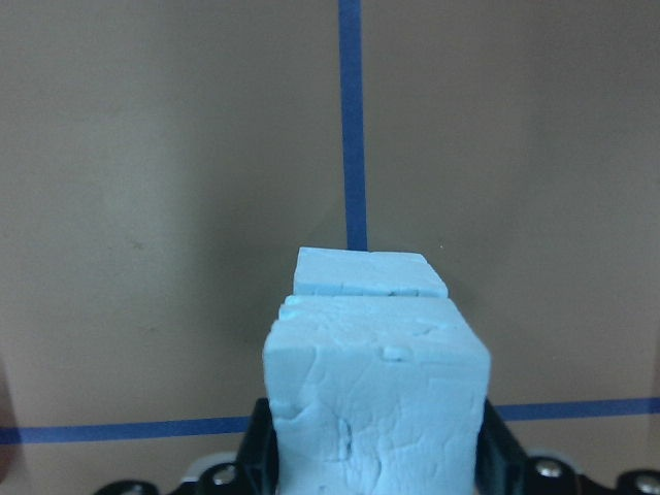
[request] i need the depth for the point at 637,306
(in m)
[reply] 0.247 m.
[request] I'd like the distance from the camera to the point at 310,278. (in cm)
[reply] 19.1 cm.
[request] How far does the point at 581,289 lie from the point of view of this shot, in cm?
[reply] 24.5 cm.
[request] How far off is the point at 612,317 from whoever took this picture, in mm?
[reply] 249 mm.
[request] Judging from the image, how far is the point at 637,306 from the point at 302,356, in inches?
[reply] 7.9 in.
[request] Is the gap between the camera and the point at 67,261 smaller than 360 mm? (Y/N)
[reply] Y.
